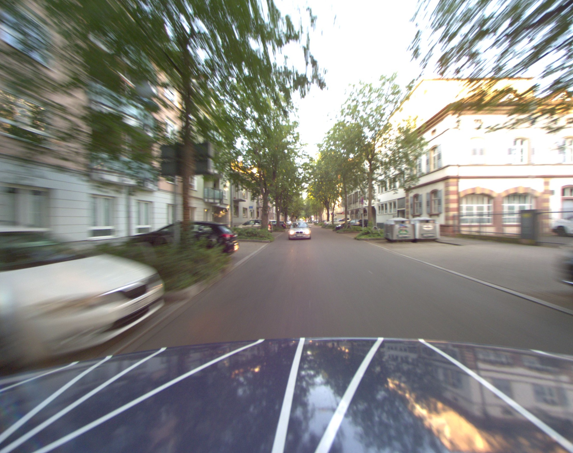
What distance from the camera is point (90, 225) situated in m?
10.7

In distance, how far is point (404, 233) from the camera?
14.0 metres

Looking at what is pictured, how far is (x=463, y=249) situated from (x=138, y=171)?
15.0m

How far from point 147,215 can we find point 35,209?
5.81 meters

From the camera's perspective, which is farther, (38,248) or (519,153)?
(519,153)

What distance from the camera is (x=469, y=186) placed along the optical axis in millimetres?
16023

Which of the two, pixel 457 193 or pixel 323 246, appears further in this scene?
pixel 457 193

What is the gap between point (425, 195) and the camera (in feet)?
64.4

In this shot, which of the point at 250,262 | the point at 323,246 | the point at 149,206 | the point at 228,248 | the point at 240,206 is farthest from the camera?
the point at 240,206

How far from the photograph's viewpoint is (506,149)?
15.8 meters

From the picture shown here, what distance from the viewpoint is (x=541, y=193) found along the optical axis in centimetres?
1564

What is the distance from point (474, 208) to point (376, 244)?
9033 millimetres

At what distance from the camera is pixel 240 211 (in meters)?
34.1

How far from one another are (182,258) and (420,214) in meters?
20.8

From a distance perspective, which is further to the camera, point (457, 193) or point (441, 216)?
point (441, 216)

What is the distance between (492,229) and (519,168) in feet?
16.0

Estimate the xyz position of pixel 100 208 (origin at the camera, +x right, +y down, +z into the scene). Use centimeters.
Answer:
(-841, -82, 1116)

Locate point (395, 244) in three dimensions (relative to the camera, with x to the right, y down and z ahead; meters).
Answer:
(7.07, 1.13, 14.41)

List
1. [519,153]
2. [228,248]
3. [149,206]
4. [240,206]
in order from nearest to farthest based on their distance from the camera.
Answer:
[228,248], [149,206], [519,153], [240,206]

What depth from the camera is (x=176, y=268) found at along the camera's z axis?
5.29 m

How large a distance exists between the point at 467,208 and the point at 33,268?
2206cm

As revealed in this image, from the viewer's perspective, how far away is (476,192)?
630 inches

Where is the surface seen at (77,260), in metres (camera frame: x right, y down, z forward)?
(-3.34, 0.55, 3.98)
